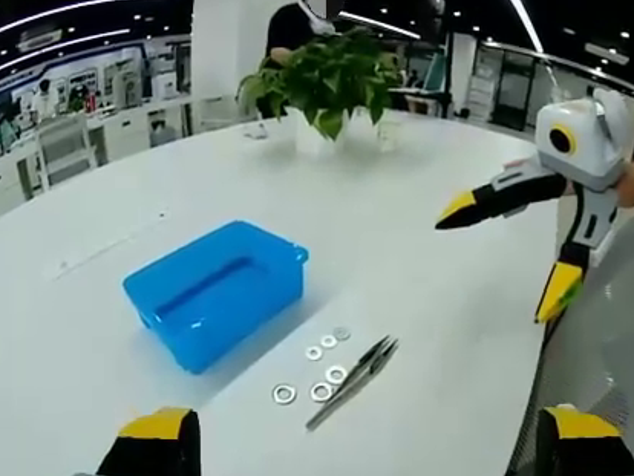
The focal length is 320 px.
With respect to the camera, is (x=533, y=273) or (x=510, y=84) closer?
(x=533, y=273)

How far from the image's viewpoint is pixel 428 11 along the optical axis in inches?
57.70

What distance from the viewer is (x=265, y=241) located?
371 mm

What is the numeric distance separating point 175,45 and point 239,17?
218.8cm

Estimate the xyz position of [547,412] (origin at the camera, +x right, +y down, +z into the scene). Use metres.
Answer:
(0.078, 0.059, 0.078)

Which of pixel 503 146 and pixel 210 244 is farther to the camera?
pixel 503 146

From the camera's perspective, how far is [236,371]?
0.26m

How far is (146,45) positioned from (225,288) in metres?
5.25

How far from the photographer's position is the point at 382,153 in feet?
2.90

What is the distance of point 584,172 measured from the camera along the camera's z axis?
18.8cm

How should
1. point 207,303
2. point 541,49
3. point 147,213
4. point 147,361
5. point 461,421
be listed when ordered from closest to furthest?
1. point 461,421
2. point 147,361
3. point 207,303
4. point 147,213
5. point 541,49

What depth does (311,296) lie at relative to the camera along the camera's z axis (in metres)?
0.35

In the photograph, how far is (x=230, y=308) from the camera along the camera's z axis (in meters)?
0.27

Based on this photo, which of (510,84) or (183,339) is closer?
(183,339)

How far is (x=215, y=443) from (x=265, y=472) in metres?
0.05

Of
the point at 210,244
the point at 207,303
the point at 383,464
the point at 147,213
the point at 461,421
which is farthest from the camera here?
the point at 147,213

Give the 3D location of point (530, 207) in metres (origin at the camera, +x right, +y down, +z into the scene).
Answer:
(0.470, -0.080, 0.604)

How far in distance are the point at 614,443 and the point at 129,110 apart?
3.22 m

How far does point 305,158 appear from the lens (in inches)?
32.24

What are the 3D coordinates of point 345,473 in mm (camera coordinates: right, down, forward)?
(14, 162, 179)

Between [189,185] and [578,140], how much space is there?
2.211 feet

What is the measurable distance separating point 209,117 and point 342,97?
2.55 meters

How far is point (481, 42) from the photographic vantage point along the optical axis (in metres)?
4.58
